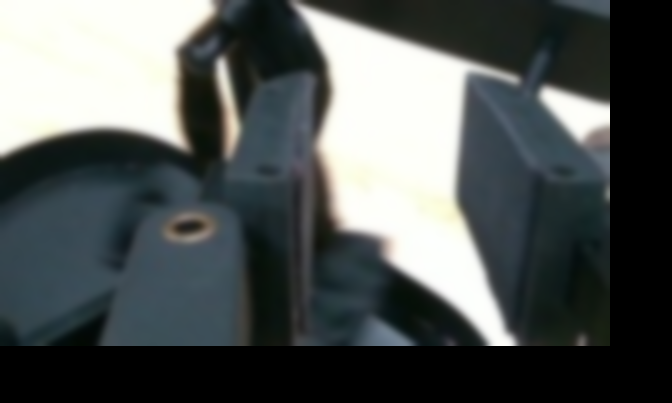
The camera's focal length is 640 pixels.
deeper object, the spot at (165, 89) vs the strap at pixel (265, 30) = spot at (165, 89)
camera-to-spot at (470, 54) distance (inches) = 6
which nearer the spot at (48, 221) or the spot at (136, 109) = spot at (48, 221)
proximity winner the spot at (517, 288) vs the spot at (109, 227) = spot at (517, 288)
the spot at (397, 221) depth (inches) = 13
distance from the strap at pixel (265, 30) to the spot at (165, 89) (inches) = 11
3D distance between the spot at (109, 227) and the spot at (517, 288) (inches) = 11
